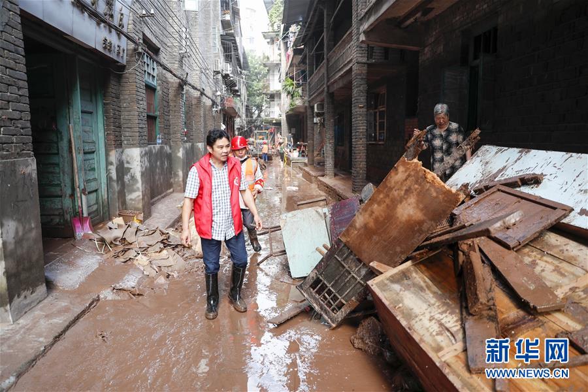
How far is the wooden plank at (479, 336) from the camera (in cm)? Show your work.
Opposite edges: (467, 310), (473, 373)
Physical size ≈ 35.9 cm
Size in pixels = sqrt((473 - 467)^2 + (373 - 310)^2) = 63 px
Focal length ≈ 370 px
Distance from the camera = focal length * physical size / size in pixels = 370 * 35.9 / 63 = 210.8 cm
